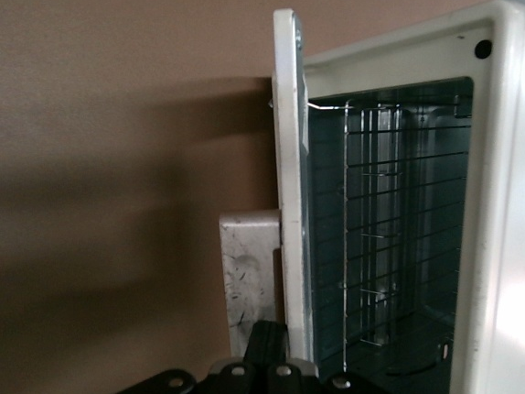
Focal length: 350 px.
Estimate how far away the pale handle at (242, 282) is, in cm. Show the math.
Real size ≈ 2.2 cm
Opposite edges: (224, 282), (274, 282)
Size in pixels = 274 - 224 = 50 px
Distance from the camera = focal length · real size / size in pixels = 350 · 2.2 / 50 = 15.4 cm
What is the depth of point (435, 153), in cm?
40.9
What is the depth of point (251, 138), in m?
0.309
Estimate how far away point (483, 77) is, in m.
0.148
